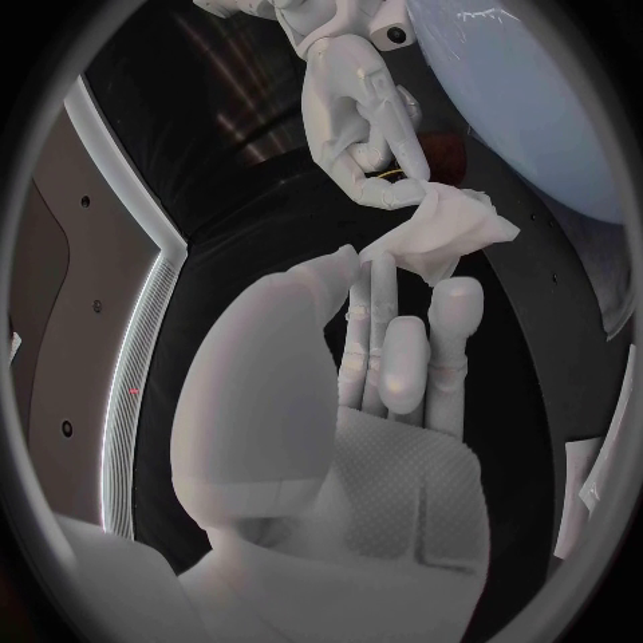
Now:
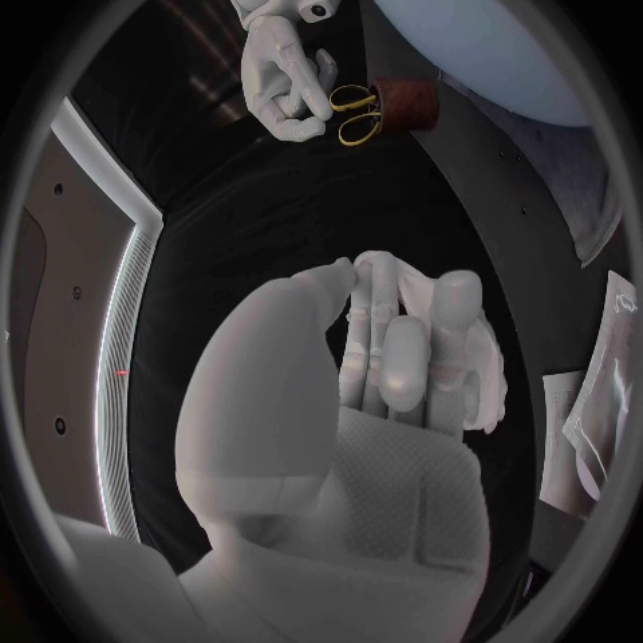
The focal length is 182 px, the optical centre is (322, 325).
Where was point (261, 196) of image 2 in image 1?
[285, 238]
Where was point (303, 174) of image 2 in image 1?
[327, 219]
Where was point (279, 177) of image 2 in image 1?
[303, 221]
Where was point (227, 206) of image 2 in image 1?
[250, 246]
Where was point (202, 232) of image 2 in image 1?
[226, 268]
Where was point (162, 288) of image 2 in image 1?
[182, 317]
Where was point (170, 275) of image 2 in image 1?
[191, 305]
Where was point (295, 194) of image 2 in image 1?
[319, 240]
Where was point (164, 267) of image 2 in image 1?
[185, 296]
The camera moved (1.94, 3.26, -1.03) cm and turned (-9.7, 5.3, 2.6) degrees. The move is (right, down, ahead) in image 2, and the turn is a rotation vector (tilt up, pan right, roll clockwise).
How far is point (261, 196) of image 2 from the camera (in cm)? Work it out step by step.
Match in image 1: (285, 238)
Lens distortion: too large to triangulate
Depth by eye ≈ 74.1 cm
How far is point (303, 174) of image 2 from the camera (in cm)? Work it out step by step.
Match in image 1: (327, 219)
Lens distortion: too large to triangulate
Depth by eye ≈ 70.2 cm
